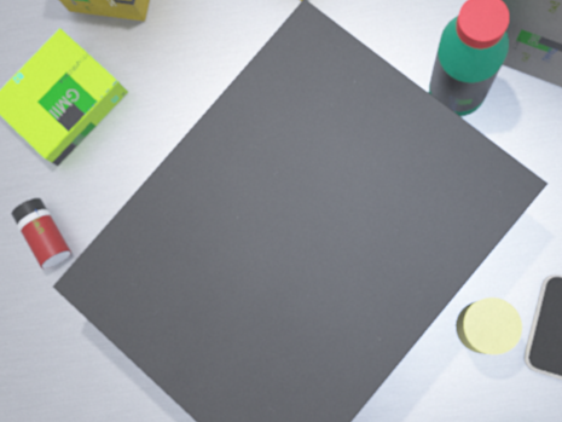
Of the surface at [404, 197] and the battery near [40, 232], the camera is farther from the battery near [40, 232].
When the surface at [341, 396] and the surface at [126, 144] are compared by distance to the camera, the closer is the surface at [341, 396].
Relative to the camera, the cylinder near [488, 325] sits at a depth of 526 mm.
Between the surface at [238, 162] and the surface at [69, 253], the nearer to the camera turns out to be the surface at [238, 162].
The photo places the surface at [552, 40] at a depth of 532 mm.
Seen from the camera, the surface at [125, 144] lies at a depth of 629 mm.
